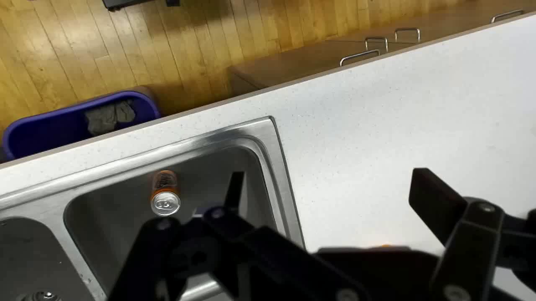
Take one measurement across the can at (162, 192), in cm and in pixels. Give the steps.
Real span: about 4.9 cm
Edges: (152, 192), (178, 192)
Apparent span = 178 - 152 = 26 px
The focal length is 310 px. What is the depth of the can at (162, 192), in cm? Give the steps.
Distance from the camera = focal length * real span / apparent span = 310 * 4.9 / 26 = 58.4 cm
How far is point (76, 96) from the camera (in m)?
1.238
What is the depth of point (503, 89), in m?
0.699
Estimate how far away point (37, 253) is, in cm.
65.8
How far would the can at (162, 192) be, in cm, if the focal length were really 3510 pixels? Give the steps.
Distance from the camera = focal length * real span / apparent span = 3510 * 4.9 / 26 = 661.5 cm
